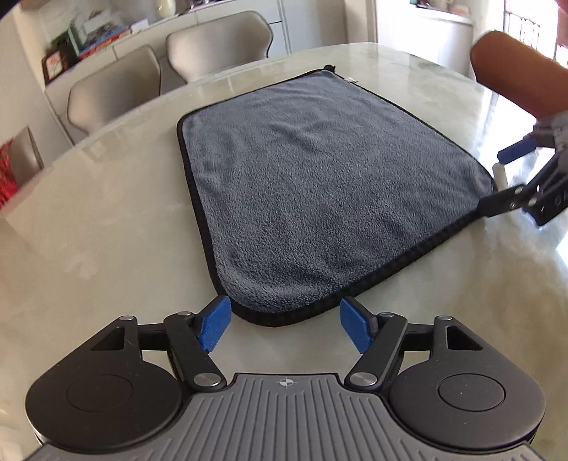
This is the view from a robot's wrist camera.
**Range to the single grey towel at (319, 185)?
A. 0.138 metres
B. 0.234 metres
C. 0.048 metres
D. 0.082 metres**
B

**How far from the spot at pixel (495, 299) is the spot at pixel (194, 277)?
A. 0.234 metres
B. 0.137 metres
C. 0.081 metres**
A

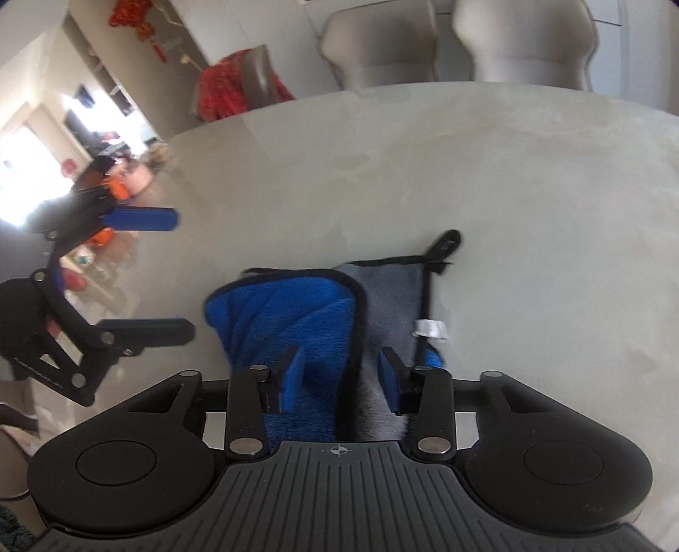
**Range to the red-draped chair at (238, 85)?
A. 0.519 metres
B. 0.994 metres**
B

**How far from the towel at (297, 314) is the spot at pixel (572, 248)?
A. 0.043 metres
B. 0.116 metres
C. 0.191 metres
D. 0.071 metres**
C

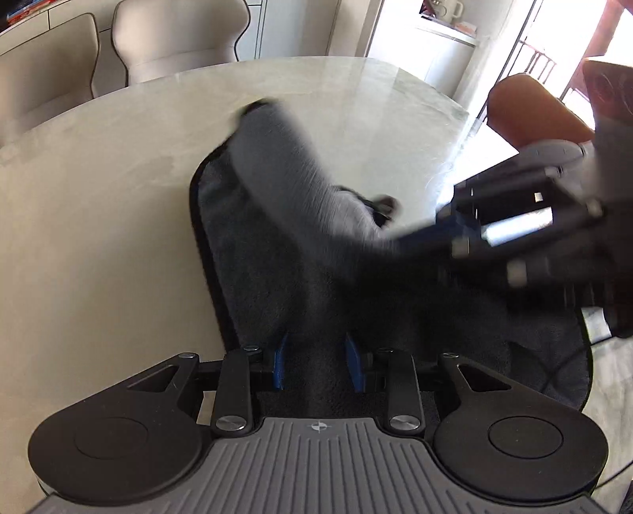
**Range to the towel at (276, 253)?
A. 0.089 metres
B. 0.178 metres
C. 0.356 metres
D. 0.711 metres**
B

**How far from the towel at (276, 253) is the pale marble-look table at (99, 221)?
A. 0.145 metres
B. 0.265 metres**
A

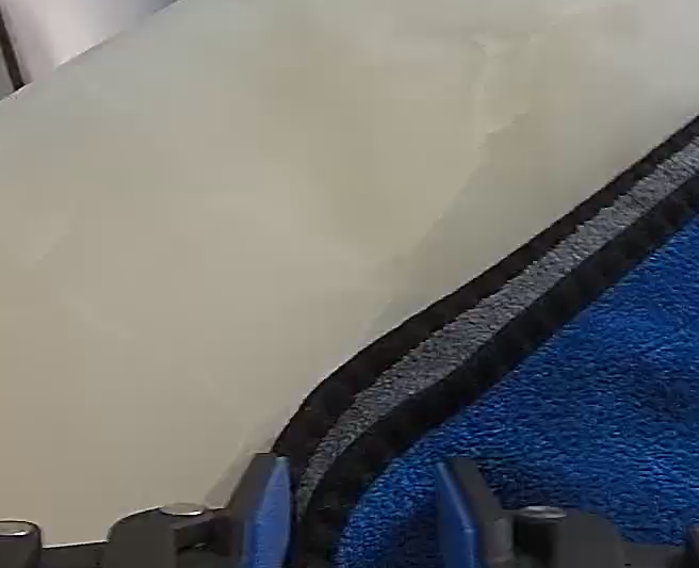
**Range to the spot at pixel (27, 447)?
A. 0.356 metres
B. 0.206 metres**
B

**How far from the marble table at (145, 210) is the spot at pixel (43, 86)?
A. 0.169 metres
B. 0.085 metres
C. 0.237 metres
D. 0.120 metres**
D

